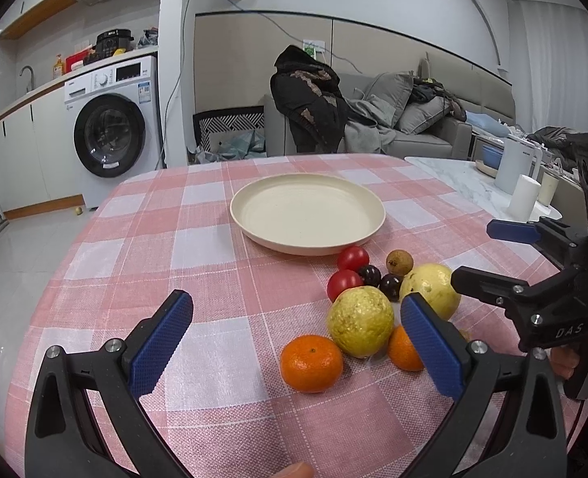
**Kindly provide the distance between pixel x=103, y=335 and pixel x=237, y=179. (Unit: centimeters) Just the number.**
37

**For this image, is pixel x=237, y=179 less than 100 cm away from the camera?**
yes

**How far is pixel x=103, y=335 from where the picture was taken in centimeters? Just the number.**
17

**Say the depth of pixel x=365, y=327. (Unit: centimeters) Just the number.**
16

